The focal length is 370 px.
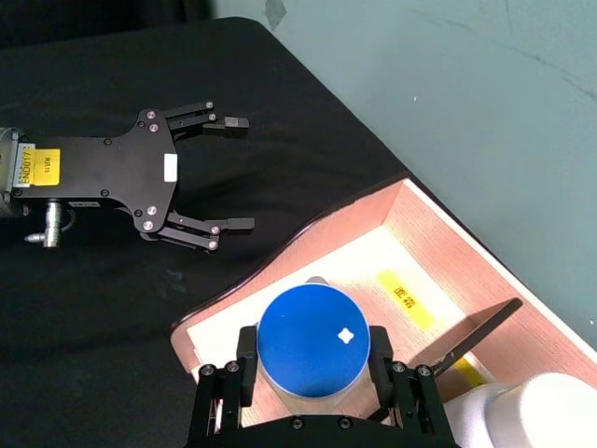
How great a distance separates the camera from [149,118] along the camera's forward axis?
0.252 metres

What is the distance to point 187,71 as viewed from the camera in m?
0.561

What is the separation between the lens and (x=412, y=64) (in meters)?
0.420

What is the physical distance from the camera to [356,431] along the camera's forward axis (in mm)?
101

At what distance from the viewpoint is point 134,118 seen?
0.482 meters

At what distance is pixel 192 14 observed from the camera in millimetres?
790

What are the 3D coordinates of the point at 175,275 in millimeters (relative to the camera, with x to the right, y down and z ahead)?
(-115, 49, 350)

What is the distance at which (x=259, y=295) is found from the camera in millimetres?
255

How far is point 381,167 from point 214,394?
0.397 meters

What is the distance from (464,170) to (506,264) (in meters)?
0.117

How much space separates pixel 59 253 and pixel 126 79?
0.301m

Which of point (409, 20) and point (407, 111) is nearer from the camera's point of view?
point (409, 20)

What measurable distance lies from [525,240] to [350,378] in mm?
323

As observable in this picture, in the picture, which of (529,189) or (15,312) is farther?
(529,189)

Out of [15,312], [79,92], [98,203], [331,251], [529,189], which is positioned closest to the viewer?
[98,203]

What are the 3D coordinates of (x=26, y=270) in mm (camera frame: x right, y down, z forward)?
(-250, 43, 337)

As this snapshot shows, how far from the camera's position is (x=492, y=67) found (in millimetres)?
342

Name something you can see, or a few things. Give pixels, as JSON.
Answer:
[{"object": "blue lid", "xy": [312, 348]}]
